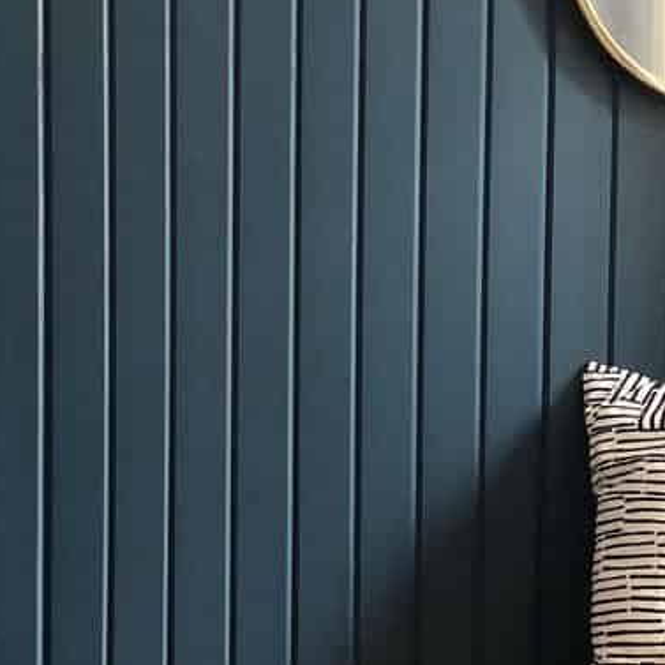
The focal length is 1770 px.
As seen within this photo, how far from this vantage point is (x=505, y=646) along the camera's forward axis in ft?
7.16

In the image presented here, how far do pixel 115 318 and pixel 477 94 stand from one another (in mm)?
516

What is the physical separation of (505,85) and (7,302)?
0.66 metres

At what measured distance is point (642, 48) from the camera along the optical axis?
214 cm

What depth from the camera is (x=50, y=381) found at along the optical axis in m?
2.15

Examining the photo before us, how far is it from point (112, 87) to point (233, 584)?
624 mm

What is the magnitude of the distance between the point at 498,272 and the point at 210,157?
0.38 metres

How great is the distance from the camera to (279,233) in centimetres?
216

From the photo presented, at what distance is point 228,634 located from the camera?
217cm

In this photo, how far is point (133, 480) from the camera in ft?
7.06

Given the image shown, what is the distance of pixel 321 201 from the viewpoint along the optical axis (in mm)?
2156

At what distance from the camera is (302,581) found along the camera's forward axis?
85.4 inches

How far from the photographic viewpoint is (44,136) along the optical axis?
214cm

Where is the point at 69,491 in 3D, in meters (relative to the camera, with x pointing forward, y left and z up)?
(2.15, 0.32, -0.19)

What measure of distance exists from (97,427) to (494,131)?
602mm

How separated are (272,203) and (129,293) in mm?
205

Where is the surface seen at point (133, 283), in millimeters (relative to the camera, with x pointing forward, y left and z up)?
(2146, 242, 60)

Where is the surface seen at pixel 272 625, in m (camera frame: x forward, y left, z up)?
(2.17, 0.07, -0.36)
